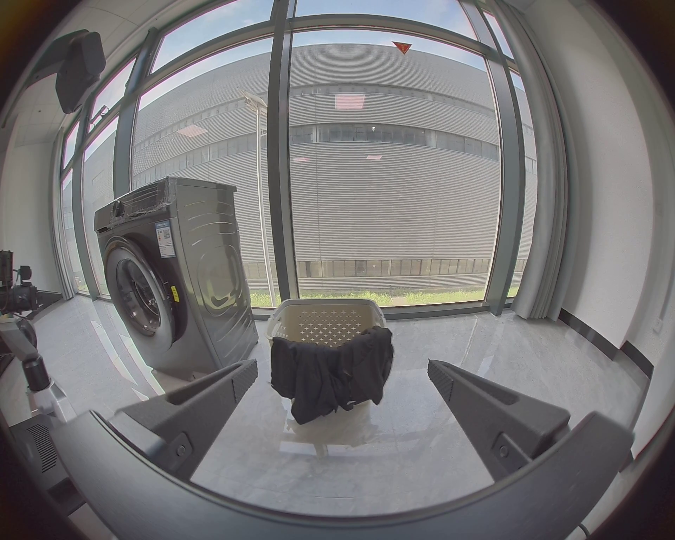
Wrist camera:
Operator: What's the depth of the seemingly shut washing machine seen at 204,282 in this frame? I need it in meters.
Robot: The depth is 0.550 m.
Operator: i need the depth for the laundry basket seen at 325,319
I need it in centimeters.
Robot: I'd say 73.1 cm.
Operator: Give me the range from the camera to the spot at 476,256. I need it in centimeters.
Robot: I'd say 108.8 cm.
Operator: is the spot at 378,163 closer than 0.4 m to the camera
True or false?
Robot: false
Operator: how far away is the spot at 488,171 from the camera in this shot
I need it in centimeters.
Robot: Maybe 90.0 cm.
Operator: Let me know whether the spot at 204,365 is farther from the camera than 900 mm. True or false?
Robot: false
